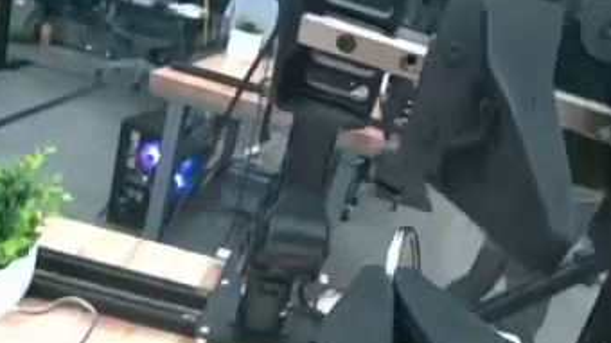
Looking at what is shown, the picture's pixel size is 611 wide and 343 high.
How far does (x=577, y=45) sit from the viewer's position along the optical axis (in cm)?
16.7

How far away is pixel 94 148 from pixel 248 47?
1.548m

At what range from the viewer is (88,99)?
458.6cm

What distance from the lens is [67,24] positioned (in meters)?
4.723

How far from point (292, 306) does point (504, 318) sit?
235 mm

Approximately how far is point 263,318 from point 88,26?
15.122 ft

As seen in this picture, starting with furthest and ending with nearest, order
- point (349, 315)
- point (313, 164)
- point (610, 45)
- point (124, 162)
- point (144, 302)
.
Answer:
point (124, 162) → point (144, 302) → point (313, 164) → point (610, 45) → point (349, 315)

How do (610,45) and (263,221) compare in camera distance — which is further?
(263,221)

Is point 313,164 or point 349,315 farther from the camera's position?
point 313,164

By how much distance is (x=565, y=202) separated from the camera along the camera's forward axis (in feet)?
0.407

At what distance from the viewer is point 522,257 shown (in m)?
0.125

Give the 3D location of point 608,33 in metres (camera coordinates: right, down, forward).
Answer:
(0.088, -0.040, 0.165)

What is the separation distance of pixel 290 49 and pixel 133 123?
261.8 centimetres

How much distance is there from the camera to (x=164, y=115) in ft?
9.250

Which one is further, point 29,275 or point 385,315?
point 29,275

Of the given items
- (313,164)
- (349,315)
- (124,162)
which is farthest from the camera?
(124,162)

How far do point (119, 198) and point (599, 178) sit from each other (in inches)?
107.41

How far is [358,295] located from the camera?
0.300 feet

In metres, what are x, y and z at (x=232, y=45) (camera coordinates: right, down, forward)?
(-0.310, -0.540, 2.561)

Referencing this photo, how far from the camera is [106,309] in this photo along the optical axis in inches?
25.70

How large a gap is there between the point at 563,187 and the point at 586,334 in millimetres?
577

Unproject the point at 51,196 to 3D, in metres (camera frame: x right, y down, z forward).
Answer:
(-0.249, 0.025, 0.585)

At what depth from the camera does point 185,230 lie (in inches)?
103.15
